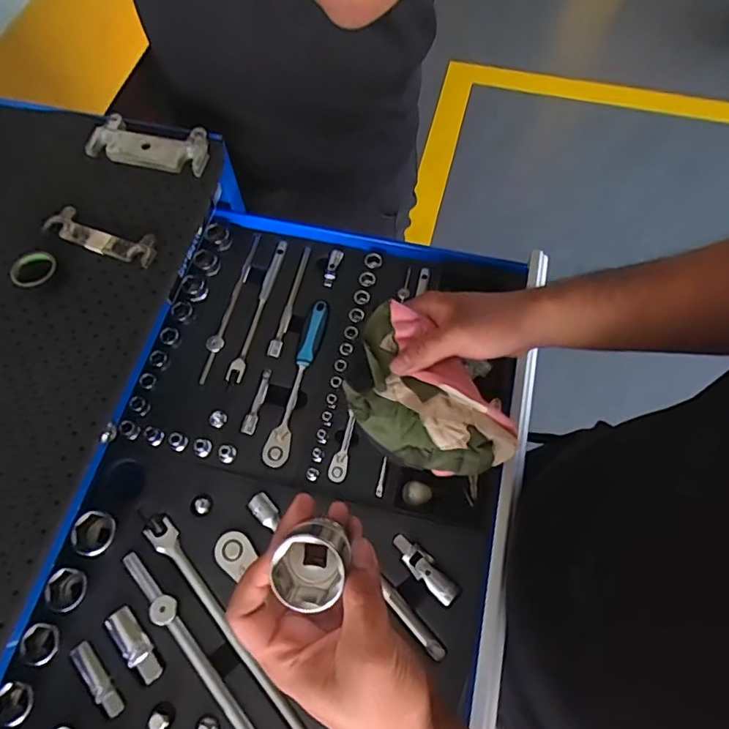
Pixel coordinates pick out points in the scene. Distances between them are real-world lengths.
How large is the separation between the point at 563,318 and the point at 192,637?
410 mm

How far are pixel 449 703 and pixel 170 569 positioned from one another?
0.868ft

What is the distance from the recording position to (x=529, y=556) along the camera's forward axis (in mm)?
466

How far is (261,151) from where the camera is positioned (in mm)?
680

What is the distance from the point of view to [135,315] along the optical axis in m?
0.504

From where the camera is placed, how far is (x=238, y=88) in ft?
2.027

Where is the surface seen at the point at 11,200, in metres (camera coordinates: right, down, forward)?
(-0.370, -0.172, 0.560)

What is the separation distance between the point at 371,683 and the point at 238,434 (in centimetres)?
30.5

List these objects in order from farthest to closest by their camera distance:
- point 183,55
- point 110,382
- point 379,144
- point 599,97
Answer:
1. point 599,97
2. point 379,144
3. point 183,55
4. point 110,382

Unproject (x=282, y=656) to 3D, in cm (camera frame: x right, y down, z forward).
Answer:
(-4.6, 16.2, 29.6)

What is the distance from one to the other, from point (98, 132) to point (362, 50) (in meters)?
0.304

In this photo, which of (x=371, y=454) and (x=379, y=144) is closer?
(x=371, y=454)

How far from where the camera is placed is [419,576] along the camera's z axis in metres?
0.480

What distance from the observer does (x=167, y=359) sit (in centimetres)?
57.1

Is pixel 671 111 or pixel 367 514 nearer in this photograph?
pixel 367 514

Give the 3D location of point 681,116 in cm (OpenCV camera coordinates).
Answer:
(123.9, -97.0, 208.6)

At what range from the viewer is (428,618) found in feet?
1.529

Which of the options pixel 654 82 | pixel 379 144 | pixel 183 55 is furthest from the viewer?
pixel 654 82

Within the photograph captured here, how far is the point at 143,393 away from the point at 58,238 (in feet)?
0.579

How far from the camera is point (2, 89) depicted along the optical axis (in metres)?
0.926

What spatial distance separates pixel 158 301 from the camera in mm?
517

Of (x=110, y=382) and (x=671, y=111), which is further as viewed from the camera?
(x=671, y=111)

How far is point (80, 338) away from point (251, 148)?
13.04 inches
